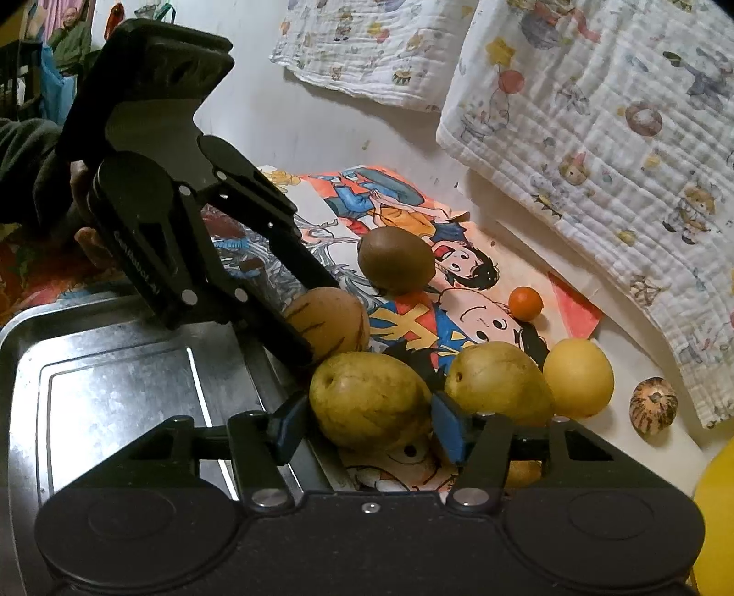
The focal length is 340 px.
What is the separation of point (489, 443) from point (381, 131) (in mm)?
491

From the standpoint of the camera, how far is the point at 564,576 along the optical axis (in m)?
0.032

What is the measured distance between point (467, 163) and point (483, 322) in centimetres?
16.0

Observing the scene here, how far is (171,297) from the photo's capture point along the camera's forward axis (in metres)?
0.116

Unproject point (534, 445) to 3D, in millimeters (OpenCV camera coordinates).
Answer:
(46, 36, 84)

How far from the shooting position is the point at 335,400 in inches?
5.69

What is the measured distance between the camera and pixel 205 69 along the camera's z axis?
14.0 centimetres

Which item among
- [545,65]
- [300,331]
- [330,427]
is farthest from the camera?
[545,65]

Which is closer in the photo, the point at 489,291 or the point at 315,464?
the point at 315,464

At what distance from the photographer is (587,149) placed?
24.2cm

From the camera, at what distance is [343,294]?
0.615ft

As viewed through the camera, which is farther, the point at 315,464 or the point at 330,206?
the point at 330,206

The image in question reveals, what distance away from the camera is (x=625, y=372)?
0.924ft

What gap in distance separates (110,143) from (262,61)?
790mm

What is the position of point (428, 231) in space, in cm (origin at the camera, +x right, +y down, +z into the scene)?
(6.4, -9.5, 37.6)

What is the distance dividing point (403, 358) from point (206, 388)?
0.425ft

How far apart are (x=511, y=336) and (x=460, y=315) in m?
0.050

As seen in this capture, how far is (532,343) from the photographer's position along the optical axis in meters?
0.282

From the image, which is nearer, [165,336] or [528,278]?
[165,336]

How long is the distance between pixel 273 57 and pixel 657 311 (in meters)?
0.809

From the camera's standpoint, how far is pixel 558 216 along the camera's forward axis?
0.936 ft

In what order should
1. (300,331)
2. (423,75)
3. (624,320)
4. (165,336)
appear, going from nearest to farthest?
1. (300,331)
2. (165,336)
3. (624,320)
4. (423,75)

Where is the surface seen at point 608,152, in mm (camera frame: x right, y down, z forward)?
(213, -147, 227)
